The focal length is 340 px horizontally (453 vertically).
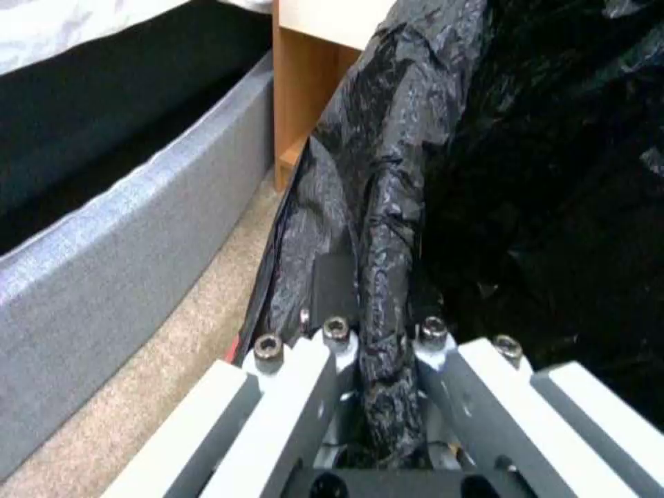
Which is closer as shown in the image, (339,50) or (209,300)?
(209,300)

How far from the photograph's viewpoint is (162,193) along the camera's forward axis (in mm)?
461

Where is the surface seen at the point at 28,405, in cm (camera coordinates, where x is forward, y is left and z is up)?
(38.0, 34.3, -13.4)

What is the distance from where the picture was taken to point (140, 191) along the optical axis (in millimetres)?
438

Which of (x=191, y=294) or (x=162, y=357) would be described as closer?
(x=162, y=357)

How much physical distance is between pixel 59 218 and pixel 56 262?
1.76 inches

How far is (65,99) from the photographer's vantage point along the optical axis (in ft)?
1.18

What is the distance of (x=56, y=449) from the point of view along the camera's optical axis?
412 mm

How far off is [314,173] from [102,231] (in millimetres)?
366

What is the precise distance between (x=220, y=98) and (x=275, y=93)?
10.9 centimetres

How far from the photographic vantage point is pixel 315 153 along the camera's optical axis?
146 millimetres

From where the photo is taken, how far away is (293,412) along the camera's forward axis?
71 mm

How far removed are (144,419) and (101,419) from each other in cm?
5.4

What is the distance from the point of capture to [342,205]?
0.434 feet

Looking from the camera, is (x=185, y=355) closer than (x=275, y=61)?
Yes

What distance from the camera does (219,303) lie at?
0.56m

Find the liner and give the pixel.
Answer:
(383, 290)

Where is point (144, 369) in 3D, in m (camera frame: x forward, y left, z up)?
(0.480, 0.268, -0.130)
